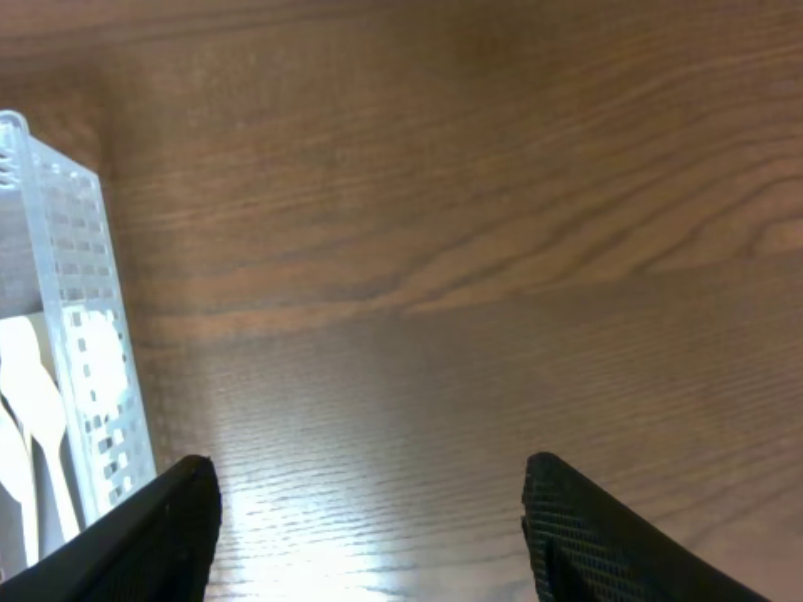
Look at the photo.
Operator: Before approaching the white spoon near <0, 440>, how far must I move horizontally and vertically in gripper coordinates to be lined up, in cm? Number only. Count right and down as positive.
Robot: (-23, 15)
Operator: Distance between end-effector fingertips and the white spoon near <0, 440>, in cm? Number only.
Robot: 33
